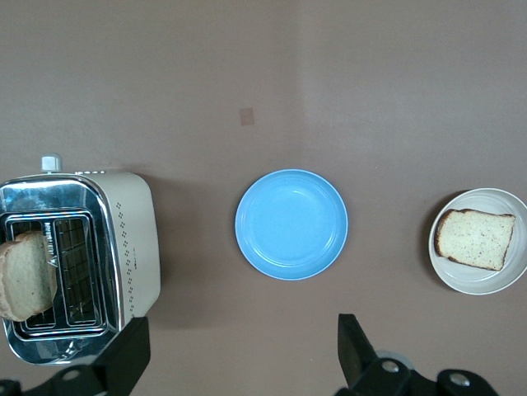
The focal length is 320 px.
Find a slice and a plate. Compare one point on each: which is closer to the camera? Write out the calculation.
Slice: pixel (28, 280), depth ≈ 38.8 cm
Plate: pixel (291, 214), depth ≈ 57.7 cm
Compare the depths: 38.8 < 57.7
Answer: slice
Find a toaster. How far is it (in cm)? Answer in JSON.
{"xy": [95, 219], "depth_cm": 39.5}
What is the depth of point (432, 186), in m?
0.582
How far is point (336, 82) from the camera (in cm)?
55.7
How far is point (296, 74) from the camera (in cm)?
55.4
